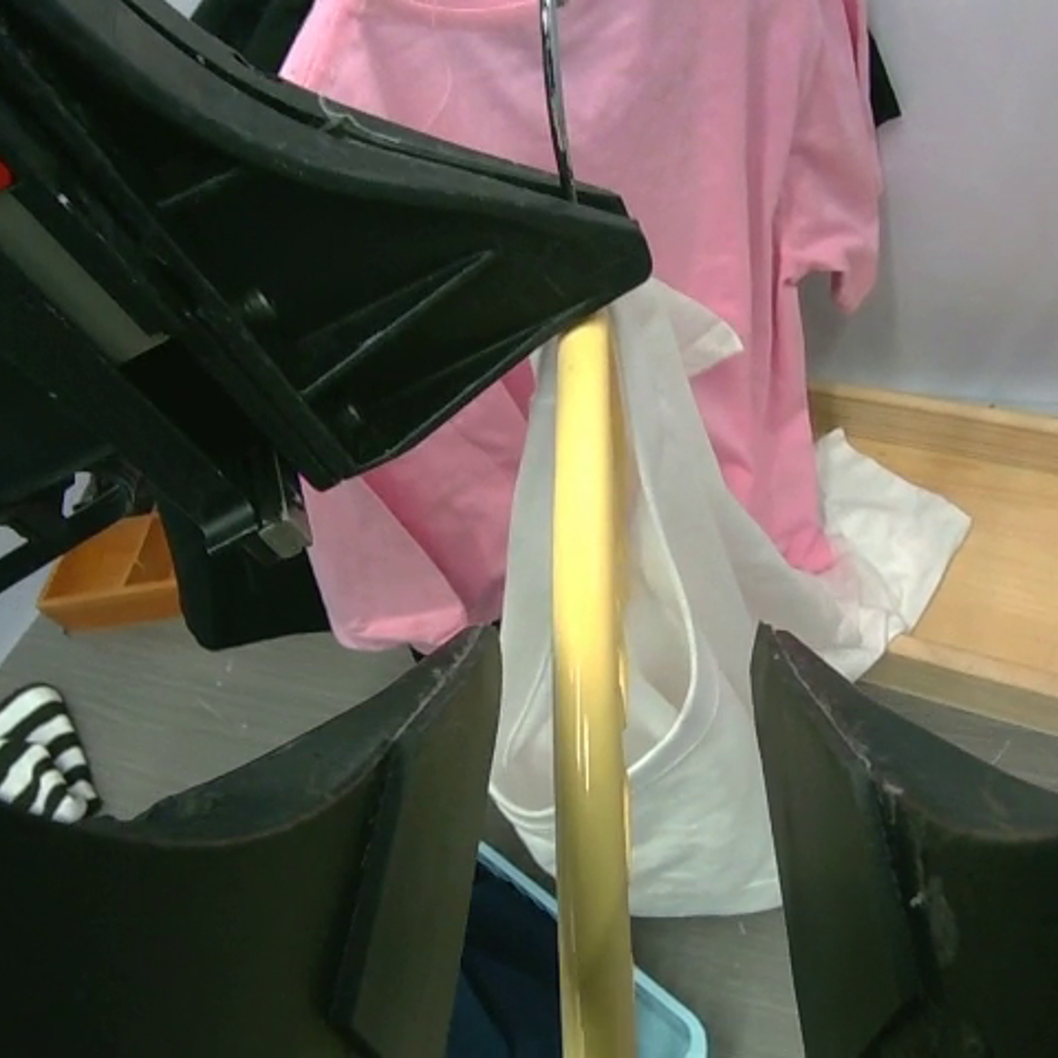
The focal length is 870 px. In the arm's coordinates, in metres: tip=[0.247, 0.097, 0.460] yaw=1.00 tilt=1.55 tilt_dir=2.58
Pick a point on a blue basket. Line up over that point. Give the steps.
Blue basket: at (675, 1023)
Going straight down, the gripper lands at: (627, 652)
Error right in the picture ≈ -0.049 m, after correcting for the viewing angle (in raw pixels, the point is right of the landing spot)
Error up in the picture ≈ 0.001 m
Picture right, in the arm's axes = (cos(yaw), sin(yaw)) = (cos(1.00), sin(1.00)) = (0.540, 0.841)
Picture up, in the arm's axes = (-sin(yaw), cos(yaw)) = (-0.841, 0.540)
Move = error right × picture right + error up × picture up = -0.049 × (0.540, 0.841) + 0.001 × (-0.841, 0.540) = (-0.027, -0.041) m
Goal = tip + move = (0.247, 0.097) + (-0.027, -0.041) = (0.220, 0.056) m
Distance to move = √((-0.027)² + (-0.041)²) = 0.049 m
Lined up before the move (within 0.02 m)? 0.049 ≥ 0.02, so no
